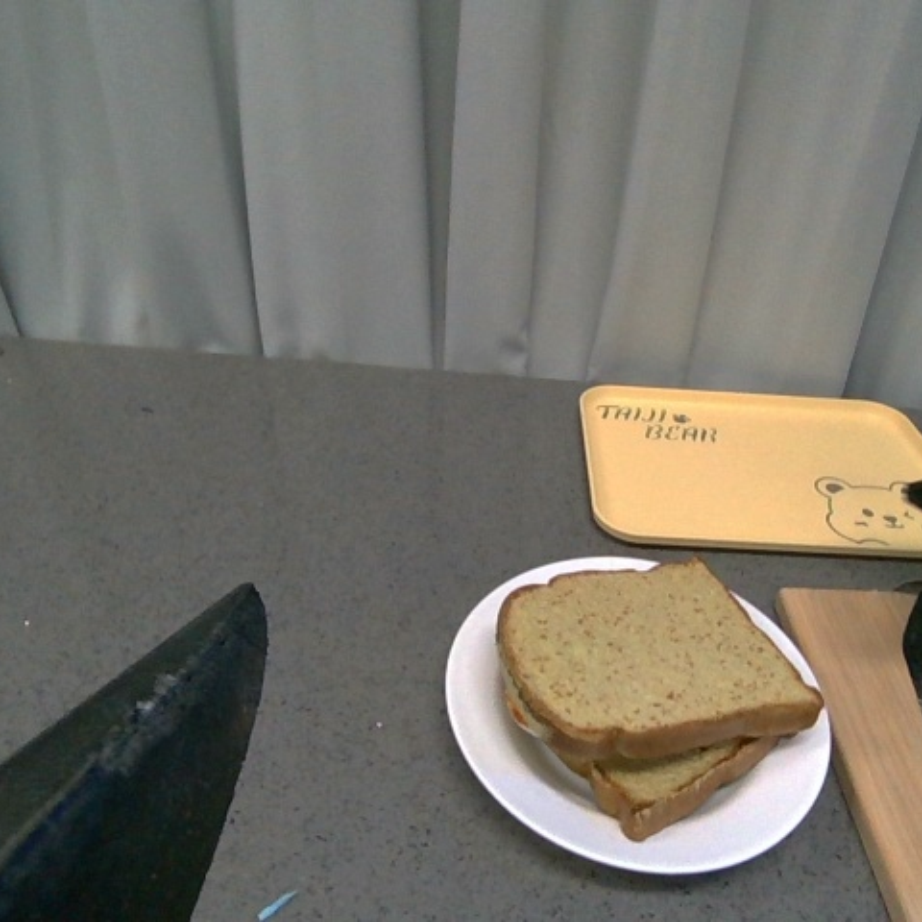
Your fingertips get to the plate at (753, 811) if you move the hand 4.1 inches right, 9.7 inches down and 5.9 inches forward.
